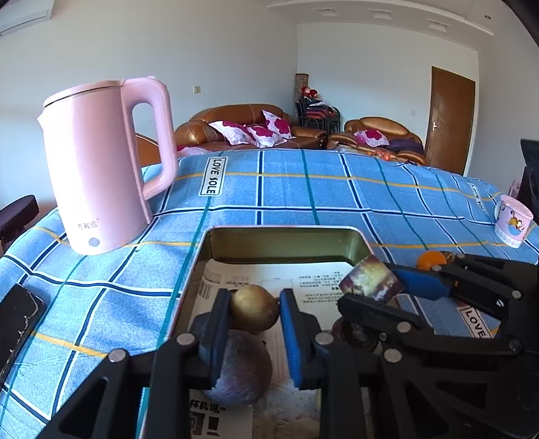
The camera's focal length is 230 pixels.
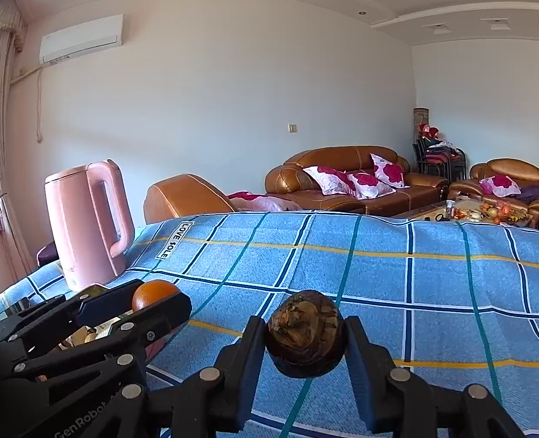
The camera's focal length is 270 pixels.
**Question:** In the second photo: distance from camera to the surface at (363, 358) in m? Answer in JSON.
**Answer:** {"result_m": 0.075}

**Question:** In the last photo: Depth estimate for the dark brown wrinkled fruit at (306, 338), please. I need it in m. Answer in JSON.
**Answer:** {"result_m": 0.098}

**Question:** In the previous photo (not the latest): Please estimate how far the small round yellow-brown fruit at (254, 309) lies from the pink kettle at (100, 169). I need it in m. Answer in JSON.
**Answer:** {"result_m": 0.242}

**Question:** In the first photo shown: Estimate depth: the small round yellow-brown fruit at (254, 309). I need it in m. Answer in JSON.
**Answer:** {"result_m": 0.102}

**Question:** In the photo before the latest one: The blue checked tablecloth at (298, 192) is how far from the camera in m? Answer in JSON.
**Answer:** {"result_m": 0.353}

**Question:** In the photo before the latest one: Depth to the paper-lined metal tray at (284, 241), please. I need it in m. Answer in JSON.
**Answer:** {"result_m": 0.221}

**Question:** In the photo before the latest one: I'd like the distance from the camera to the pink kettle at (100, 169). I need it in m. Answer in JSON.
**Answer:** {"result_m": 0.211}

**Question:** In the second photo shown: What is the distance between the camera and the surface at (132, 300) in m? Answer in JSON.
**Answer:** {"result_m": 0.153}

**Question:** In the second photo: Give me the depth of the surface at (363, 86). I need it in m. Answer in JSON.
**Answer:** {"result_m": 3.125}

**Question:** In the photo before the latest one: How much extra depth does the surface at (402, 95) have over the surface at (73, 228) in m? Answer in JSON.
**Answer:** {"result_m": 2.882}

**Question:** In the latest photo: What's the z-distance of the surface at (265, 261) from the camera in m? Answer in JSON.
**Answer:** {"result_m": 0.359}

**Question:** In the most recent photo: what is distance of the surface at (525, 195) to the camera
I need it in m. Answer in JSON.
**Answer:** {"result_m": 1.932}

